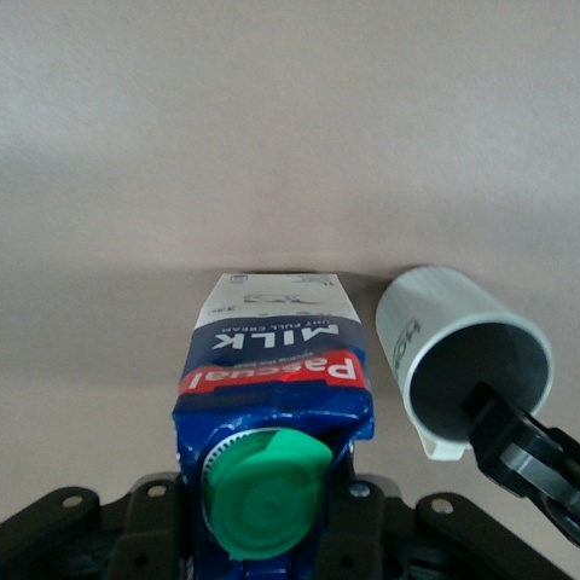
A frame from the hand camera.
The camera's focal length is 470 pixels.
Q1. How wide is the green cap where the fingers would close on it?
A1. It measures about 2.9 cm.

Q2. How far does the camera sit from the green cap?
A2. 11.6 cm or so.

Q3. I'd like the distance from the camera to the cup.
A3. Its depth is about 23.1 cm.

